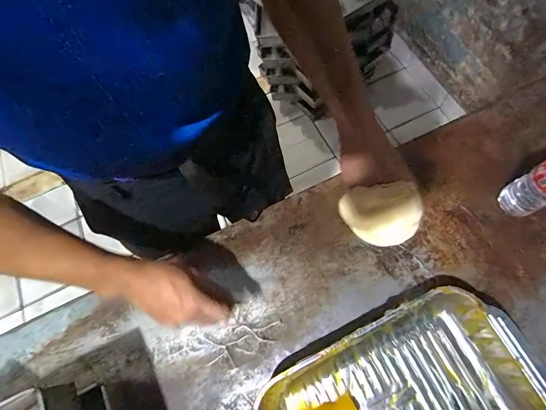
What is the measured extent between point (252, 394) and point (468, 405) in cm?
35.4

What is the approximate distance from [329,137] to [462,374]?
1.256 m

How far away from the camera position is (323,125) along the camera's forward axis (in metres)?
1.602

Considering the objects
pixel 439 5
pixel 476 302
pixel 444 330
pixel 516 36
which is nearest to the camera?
pixel 476 302

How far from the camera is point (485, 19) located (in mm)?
1160

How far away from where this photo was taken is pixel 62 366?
602 mm

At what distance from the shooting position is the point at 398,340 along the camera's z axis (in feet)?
1.741

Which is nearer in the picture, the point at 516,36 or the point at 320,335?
the point at 320,335

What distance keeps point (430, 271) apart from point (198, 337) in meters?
0.437

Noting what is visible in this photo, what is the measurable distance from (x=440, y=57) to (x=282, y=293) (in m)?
1.520

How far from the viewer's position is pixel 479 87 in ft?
4.285

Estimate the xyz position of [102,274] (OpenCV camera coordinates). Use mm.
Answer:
(-209, 86, 421)

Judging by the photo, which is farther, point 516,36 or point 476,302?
point 516,36

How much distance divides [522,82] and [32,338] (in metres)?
1.592

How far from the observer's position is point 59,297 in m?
1.591

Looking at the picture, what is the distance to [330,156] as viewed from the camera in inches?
62.36

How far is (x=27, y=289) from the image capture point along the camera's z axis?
154.9 cm

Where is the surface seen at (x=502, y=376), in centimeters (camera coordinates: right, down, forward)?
(36.9, 27.6, 47.1)

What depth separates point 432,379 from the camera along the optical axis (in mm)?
504

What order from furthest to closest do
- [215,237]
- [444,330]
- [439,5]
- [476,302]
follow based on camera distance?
1. [439,5]
2. [215,237]
3. [444,330]
4. [476,302]

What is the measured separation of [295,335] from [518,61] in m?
1.253

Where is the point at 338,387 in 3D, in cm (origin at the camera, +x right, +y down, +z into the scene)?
(11.1, 30.3, 51.7)

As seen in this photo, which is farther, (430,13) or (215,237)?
(430,13)
